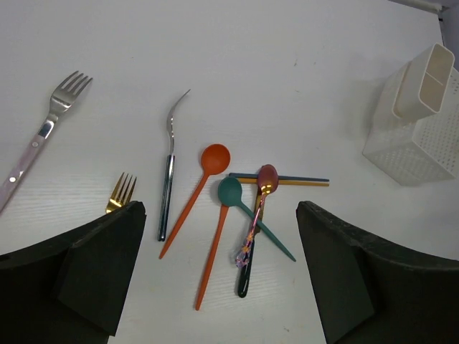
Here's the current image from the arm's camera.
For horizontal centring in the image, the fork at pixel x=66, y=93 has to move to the right.
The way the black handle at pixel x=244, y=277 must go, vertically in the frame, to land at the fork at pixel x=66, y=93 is up.
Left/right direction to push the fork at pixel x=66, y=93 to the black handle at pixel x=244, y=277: right.
